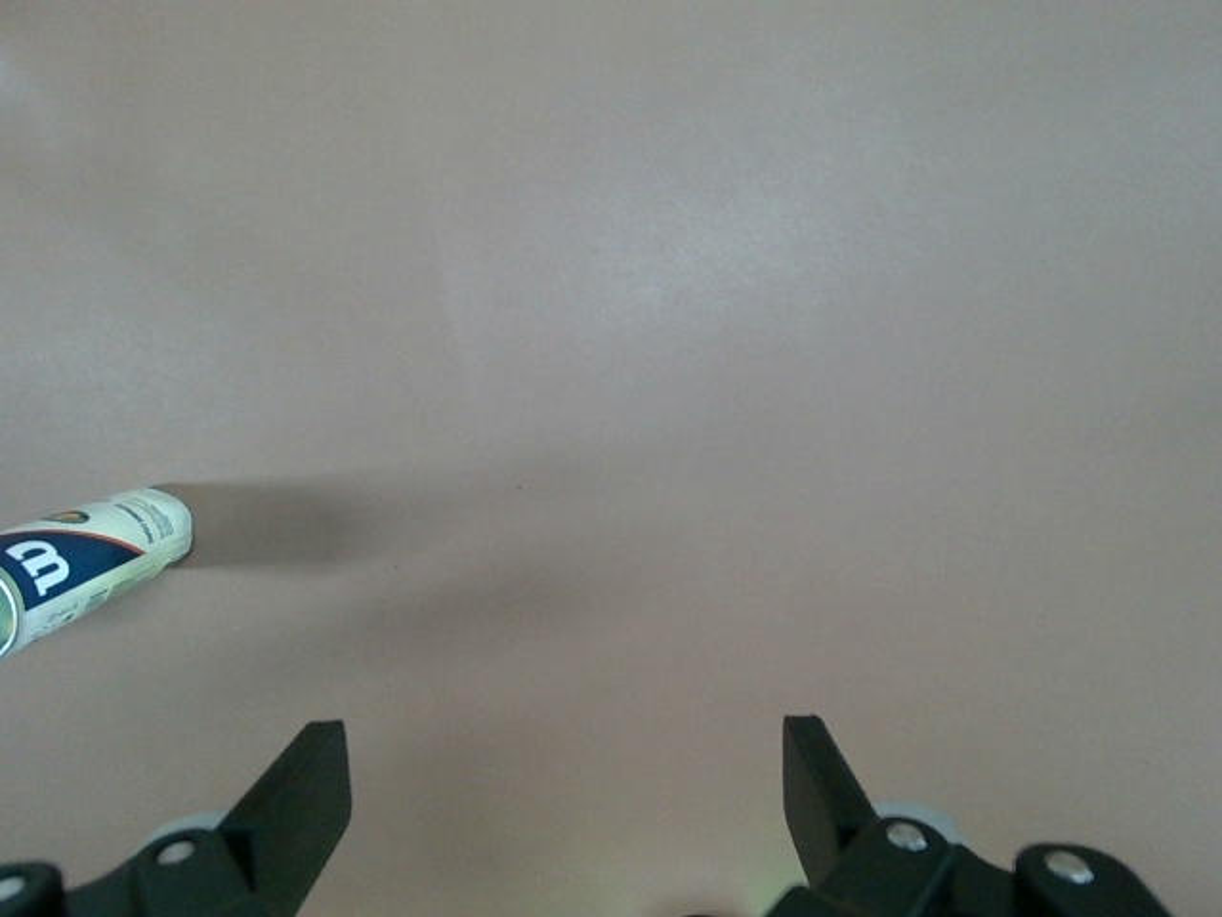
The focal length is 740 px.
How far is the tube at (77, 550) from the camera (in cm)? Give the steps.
True size ≈ 6.7 cm
Edge pixels: (58, 514), (104, 600)
Size in pixels = √((104 − 58)² + (600 − 514)²) = 98 px
Distance = focal length × true size ÷ size in pixels = 740 × 6.7 ÷ 98 = 50.6 cm
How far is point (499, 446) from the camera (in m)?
0.636
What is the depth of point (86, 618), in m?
0.647
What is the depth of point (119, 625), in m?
0.650
